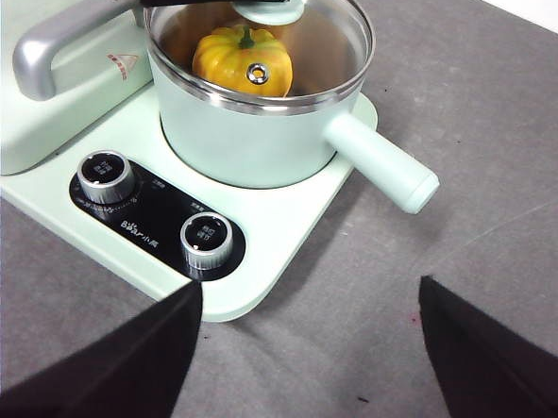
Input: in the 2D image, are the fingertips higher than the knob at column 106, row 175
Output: No
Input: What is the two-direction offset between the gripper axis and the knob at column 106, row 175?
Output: 13.7 centimeters left; 2.2 centimeters down
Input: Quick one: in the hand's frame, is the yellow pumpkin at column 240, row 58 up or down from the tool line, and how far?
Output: 4.8 centimeters up
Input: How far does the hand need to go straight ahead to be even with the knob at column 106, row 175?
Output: About 16.6 centimeters
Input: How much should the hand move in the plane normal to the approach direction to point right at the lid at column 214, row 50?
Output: 7.4 centimeters left; 5.3 centimeters up
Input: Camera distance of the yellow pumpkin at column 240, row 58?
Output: About 33.0 centimeters
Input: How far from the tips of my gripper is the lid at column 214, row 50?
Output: About 26.1 centimeters
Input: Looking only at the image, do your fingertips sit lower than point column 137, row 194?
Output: Yes
